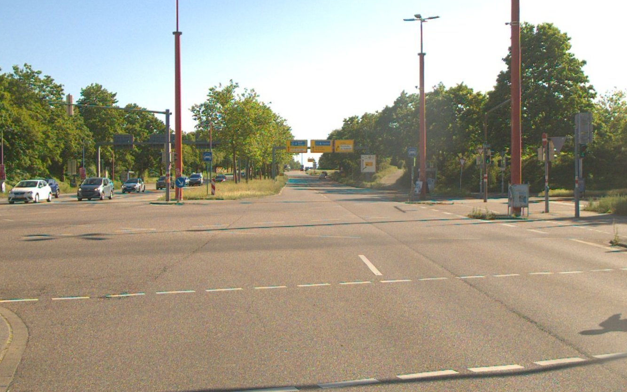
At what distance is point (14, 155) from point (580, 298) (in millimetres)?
72164

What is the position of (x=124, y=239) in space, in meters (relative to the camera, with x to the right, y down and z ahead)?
(-4.69, 1.02, 18.74)

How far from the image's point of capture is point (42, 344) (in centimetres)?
716

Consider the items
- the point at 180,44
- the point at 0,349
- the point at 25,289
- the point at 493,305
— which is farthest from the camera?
the point at 180,44

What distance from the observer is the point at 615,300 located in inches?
400

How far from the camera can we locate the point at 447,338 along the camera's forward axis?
7.41 meters

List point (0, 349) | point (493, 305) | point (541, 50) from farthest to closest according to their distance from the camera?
point (541, 50), point (493, 305), point (0, 349)

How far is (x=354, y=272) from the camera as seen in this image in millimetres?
12610

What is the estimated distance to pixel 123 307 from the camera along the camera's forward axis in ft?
30.2

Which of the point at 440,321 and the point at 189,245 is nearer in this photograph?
the point at 440,321

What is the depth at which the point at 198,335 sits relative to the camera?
7.56 meters

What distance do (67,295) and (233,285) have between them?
7.64 ft

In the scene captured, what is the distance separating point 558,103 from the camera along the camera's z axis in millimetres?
63050

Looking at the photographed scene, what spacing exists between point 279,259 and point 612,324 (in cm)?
706

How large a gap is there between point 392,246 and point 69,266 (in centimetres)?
744

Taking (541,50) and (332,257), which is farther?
(541,50)

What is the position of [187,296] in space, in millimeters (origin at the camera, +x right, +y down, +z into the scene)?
(-1679, 1277, 10087)

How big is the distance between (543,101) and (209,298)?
57.3 meters

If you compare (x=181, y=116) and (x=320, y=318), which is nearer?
(x=320, y=318)

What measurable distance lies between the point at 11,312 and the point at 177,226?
14.2 metres

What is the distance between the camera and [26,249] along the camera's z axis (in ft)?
52.5

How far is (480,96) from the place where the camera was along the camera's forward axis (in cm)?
7242

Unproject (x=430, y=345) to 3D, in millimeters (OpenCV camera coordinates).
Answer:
(1100, 1350, 7240)
